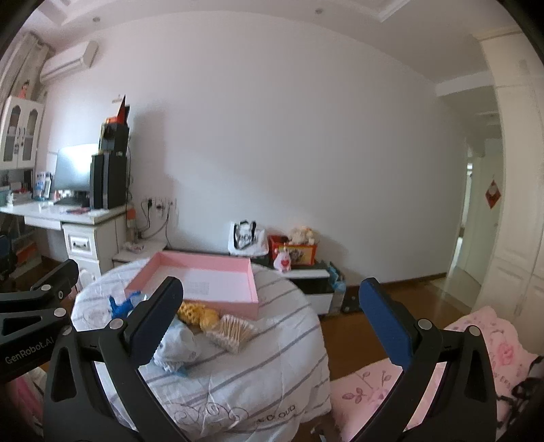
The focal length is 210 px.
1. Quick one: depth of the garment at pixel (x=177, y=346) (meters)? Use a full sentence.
The range from the camera to the garment at pixel (x=177, y=346) is 0.226 meters.
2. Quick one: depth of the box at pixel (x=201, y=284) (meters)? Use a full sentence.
The range from the camera to the box at pixel (x=201, y=284) is 0.526 meters.
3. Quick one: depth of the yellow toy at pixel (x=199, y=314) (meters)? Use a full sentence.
The range from the camera to the yellow toy at pixel (x=199, y=314) is 0.345 meters.
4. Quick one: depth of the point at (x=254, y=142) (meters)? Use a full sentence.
The range from the camera to the point at (x=254, y=142) is 1.529 meters.
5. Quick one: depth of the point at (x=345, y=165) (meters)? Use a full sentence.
The range from the camera to the point at (x=345, y=165) is 1.699 meters.
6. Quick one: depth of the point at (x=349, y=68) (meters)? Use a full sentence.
The range from the camera to the point at (x=349, y=68) is 1.515 meters.
